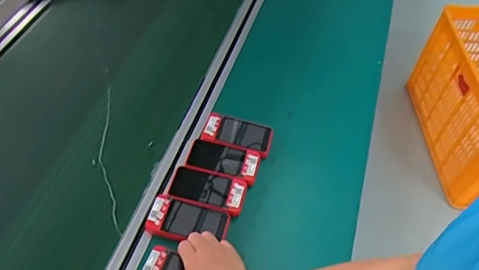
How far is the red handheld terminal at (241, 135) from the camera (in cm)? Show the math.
Endpoints: (205, 123), (271, 144)
Physical span ≈ 12.4 cm
Span in the image = √((271 − 205)² + (144 − 123)²) = 69 px
Focal length ≈ 450 px
Distance from the camera = focal length × physical span / span in the image = 450 × 12.4 / 69 = 80.9 cm
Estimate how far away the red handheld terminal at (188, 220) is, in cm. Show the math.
Endpoints: (149, 212), (226, 232)
Physical span ≈ 12.3 cm
Span in the image = √((226 − 149)² + (232 − 212)²) = 80 px
Distance from the camera = focal length × physical span / span in the image = 450 × 12.3 / 80 = 69.2 cm
